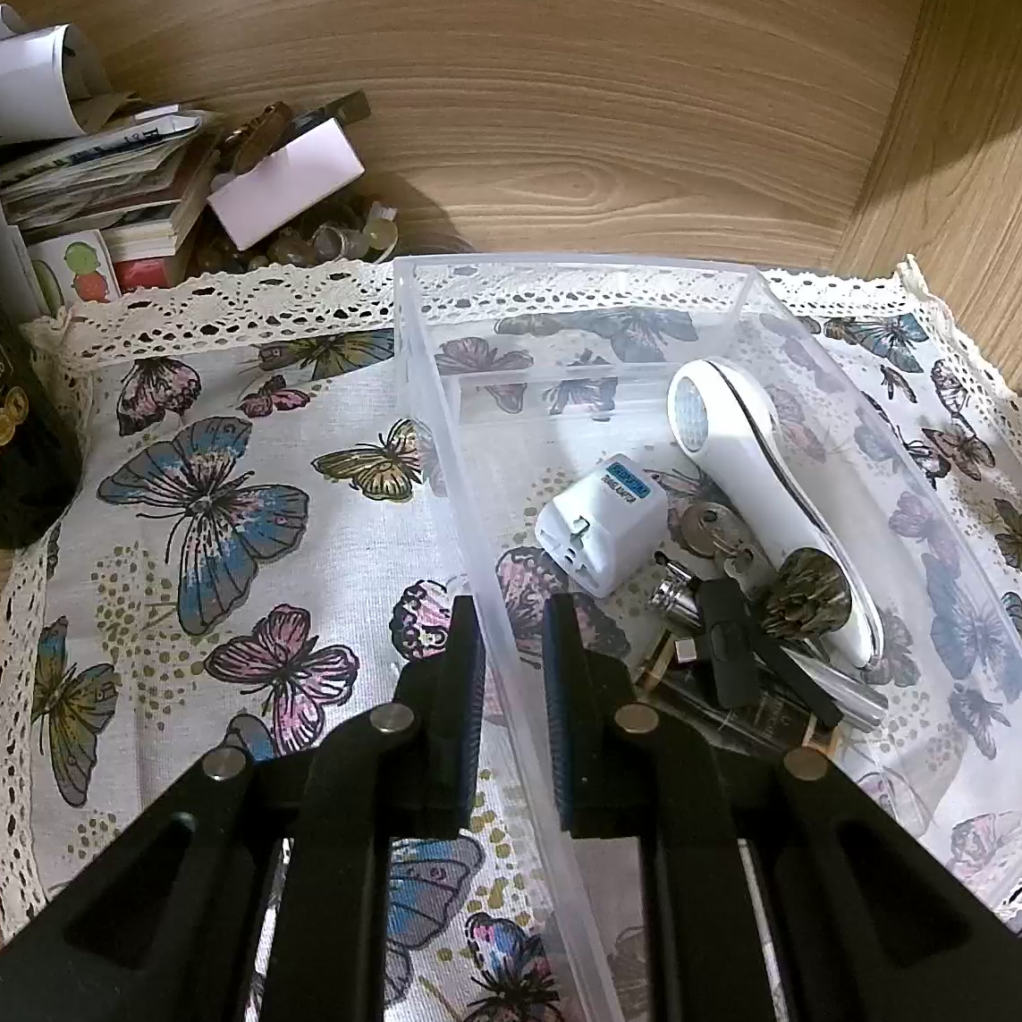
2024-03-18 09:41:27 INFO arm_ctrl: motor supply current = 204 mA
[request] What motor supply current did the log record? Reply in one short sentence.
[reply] The log recorded a motor supply current of 204 mA.
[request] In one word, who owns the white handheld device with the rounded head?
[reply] Unknown
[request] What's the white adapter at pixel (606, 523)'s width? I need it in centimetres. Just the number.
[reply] 4.1
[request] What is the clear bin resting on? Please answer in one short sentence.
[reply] It rests on a butterfly-print cloth with a lace border.
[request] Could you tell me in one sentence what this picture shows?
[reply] A black two-fingered gripper reaches over the edge of a clear plastic bin holding a white plug adapter, a white handheld device and other small items, with a stack of books and papers in the back corner.
